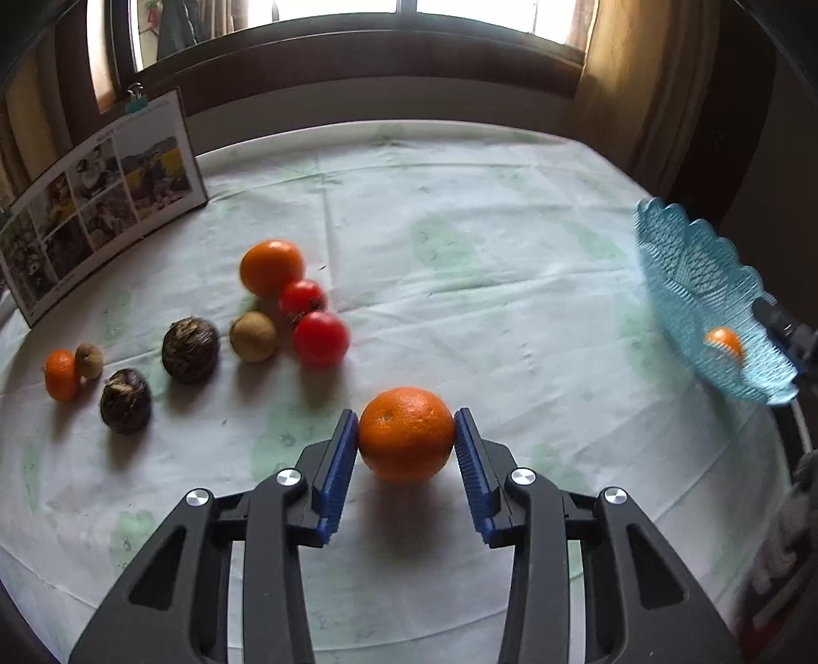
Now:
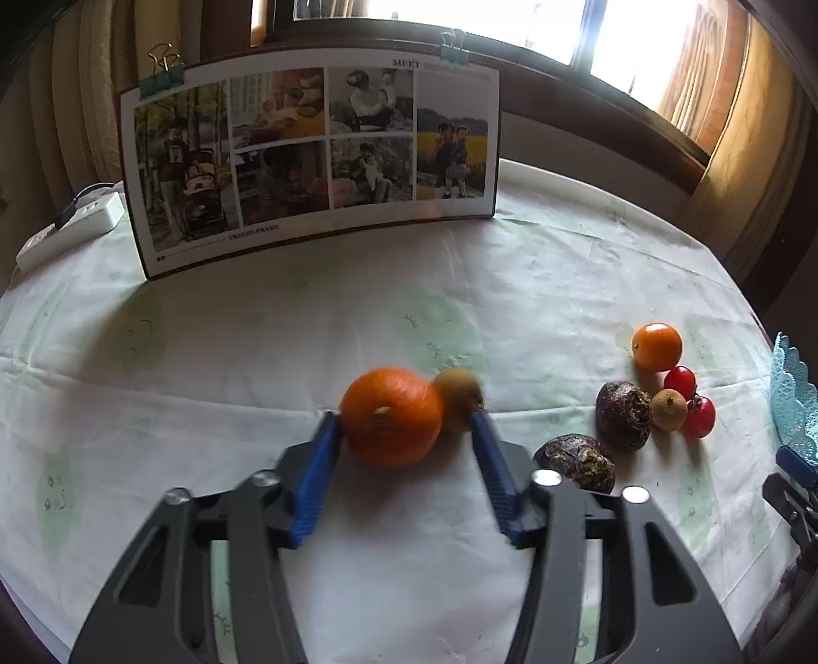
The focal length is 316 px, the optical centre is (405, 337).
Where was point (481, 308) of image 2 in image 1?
[142, 289]
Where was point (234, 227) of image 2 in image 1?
[55, 283]
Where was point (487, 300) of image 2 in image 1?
[149, 280]
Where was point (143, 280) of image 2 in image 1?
[29, 329]
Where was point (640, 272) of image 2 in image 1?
[367, 188]
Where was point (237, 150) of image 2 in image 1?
[43, 240]
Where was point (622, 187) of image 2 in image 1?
[479, 111]
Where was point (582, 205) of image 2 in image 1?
[335, 146]
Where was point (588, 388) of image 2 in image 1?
hidden
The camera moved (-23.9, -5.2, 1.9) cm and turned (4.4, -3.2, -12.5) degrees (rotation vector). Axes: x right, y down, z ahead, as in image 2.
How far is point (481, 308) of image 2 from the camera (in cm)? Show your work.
Match in image 1: (142, 289)
Lens distortion: too large to triangulate
Depth by eye: about 18.8 cm
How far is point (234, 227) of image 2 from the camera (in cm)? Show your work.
Match in image 1: (55, 283)
Lens distortion: too large to triangulate
Depth by eye: about 18.1 cm
